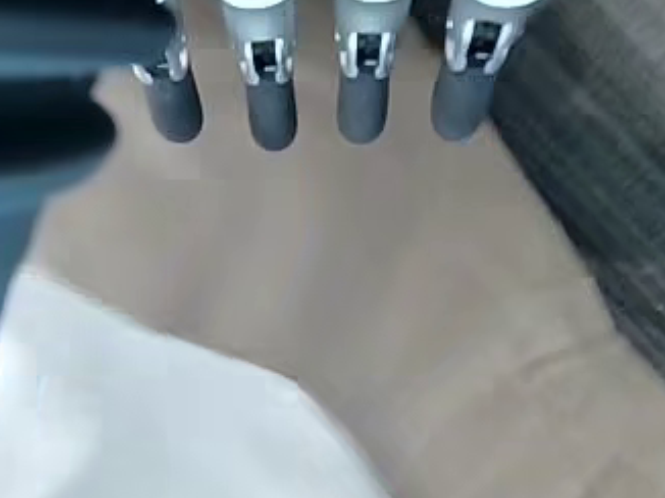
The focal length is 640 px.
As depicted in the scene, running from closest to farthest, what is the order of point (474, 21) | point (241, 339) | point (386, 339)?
point (474, 21) < point (241, 339) < point (386, 339)

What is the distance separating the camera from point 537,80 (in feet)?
2.245

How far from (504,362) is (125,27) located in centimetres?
40.5

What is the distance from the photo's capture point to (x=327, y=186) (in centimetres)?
43.2

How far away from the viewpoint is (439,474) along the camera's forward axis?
36.5 cm

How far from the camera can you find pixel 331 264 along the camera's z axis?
0.403 m

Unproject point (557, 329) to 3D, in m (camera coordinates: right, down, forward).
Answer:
(0.158, 0.057, 0.476)

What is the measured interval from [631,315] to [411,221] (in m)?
0.359

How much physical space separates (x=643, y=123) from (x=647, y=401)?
0.966ft

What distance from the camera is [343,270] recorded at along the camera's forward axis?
40.6cm

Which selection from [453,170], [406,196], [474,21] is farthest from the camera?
[453,170]

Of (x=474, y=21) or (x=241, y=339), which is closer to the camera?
(x=474, y=21)

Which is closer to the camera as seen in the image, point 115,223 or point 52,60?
point 52,60

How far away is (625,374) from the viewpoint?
1.582 feet

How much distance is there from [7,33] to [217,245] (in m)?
0.321

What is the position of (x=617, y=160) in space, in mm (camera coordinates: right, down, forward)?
(278, -88, 668)

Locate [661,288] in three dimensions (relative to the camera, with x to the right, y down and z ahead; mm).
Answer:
(323, 39, 677)

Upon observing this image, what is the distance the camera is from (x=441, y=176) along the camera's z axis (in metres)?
0.504

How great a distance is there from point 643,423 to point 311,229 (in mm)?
260

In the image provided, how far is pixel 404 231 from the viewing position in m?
0.449

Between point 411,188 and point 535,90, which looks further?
point 535,90

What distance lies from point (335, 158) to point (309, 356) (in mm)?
150

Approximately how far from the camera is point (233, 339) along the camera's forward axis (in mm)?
347
